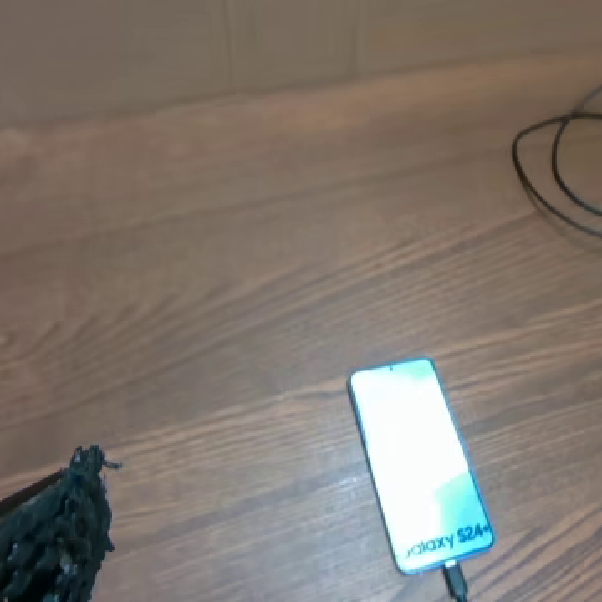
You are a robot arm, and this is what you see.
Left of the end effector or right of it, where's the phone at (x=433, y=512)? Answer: right
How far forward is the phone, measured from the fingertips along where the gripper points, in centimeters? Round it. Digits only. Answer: 22
